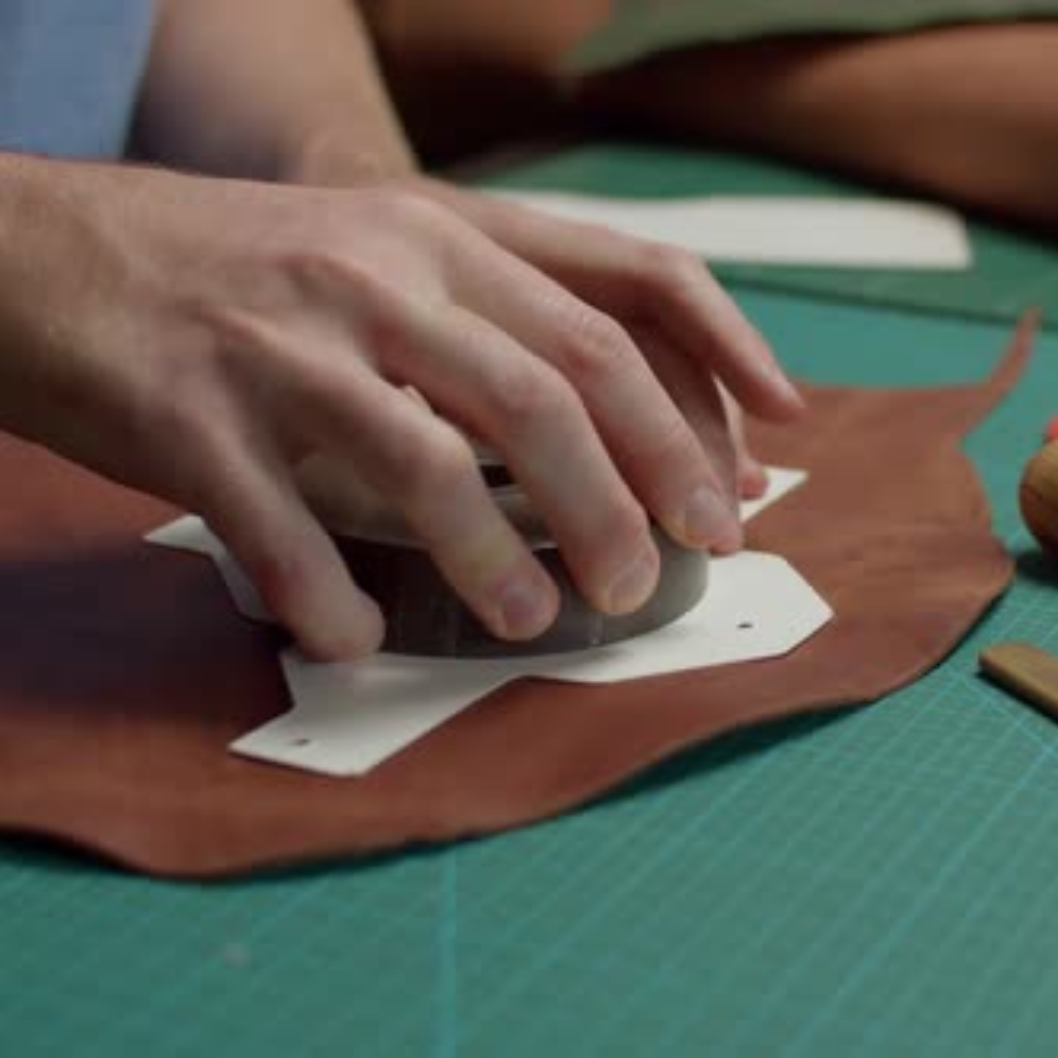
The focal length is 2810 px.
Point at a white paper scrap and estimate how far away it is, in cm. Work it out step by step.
Location: (447, 686)
Edges: (231, 744), (823, 603)
Apparent size = √((823 - 231)² + (744 - 603)²) = 609 px
True size ≈ 12.8 cm
Depth = focal length × true size / apparent size = 2810 × 12.8 / 609 = 59.1 cm
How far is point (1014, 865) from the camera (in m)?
0.545
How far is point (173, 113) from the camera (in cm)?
88.0
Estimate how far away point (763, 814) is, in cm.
56.0
